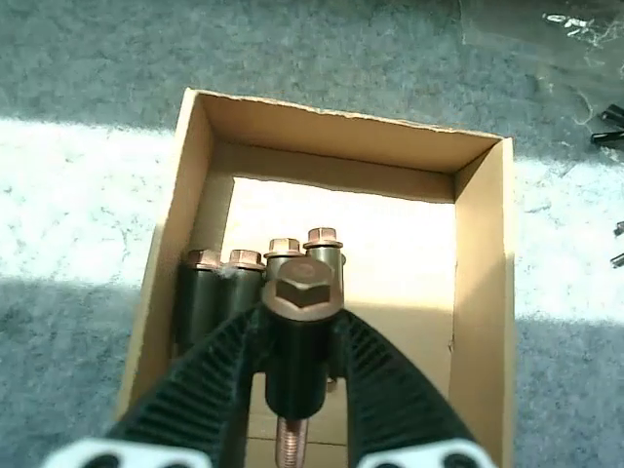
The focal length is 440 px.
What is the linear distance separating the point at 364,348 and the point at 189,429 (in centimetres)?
4.3

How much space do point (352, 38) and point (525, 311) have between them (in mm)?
187

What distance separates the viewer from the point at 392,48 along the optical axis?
0.269 metres

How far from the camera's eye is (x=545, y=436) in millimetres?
227

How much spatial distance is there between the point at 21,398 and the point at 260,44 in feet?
0.718

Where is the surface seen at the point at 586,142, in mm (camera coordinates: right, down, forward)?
(161, -56, 270)

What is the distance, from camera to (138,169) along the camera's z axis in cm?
23.0

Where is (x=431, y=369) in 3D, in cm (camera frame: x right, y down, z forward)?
(5.6, 6.9, 22.6)

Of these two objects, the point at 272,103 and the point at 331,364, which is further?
the point at 272,103

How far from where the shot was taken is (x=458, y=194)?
0.803 ft

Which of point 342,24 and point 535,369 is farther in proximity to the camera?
point 342,24

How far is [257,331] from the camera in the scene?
109 millimetres

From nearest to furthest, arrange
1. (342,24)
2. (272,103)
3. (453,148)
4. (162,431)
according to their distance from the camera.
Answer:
(162,431) → (272,103) → (453,148) → (342,24)

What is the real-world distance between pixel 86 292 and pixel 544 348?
237mm

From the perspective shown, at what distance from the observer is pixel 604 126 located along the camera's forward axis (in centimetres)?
27.0

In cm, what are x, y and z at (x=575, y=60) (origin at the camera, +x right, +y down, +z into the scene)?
(15.9, -10.9, 27.7)

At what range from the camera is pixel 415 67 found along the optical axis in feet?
0.879

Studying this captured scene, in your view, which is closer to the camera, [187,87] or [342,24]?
[187,87]

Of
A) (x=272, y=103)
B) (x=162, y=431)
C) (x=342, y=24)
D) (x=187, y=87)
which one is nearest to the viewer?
(x=162, y=431)

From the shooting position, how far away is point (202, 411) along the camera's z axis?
8.4 centimetres

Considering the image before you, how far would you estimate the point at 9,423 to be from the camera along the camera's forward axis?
19.5 cm

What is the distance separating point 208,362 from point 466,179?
0.183 meters

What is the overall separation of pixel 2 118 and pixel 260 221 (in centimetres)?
14.4
